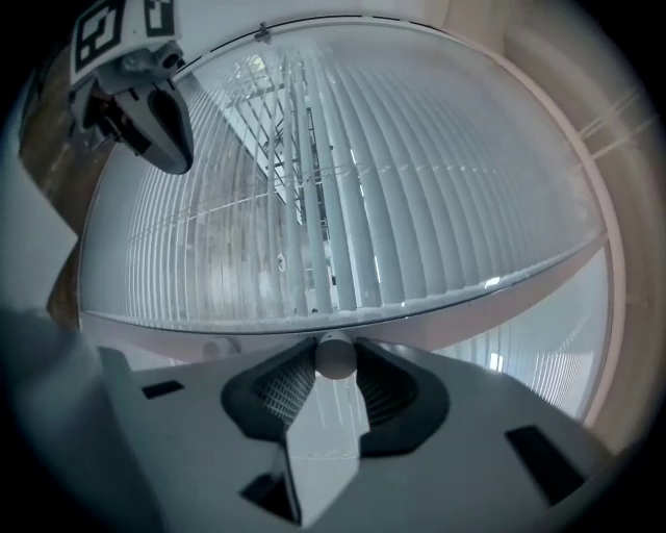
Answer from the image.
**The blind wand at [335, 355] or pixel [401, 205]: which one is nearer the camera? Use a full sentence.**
Weighing the blind wand at [335, 355] against pixel [401, 205] for camera distance, the nearer is the blind wand at [335, 355].

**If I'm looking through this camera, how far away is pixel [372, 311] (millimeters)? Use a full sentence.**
Seen from the camera, pixel [372, 311] lies at a depth of 141mm.

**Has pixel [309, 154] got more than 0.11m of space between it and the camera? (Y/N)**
Y

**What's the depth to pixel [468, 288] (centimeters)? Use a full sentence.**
Pixel [468, 288] sits 13.6cm from the camera.

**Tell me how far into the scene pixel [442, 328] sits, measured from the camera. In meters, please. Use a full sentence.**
Along the camera's viewing axis, pixel [442, 328] is 0.110m out.

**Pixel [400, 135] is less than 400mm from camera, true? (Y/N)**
Y

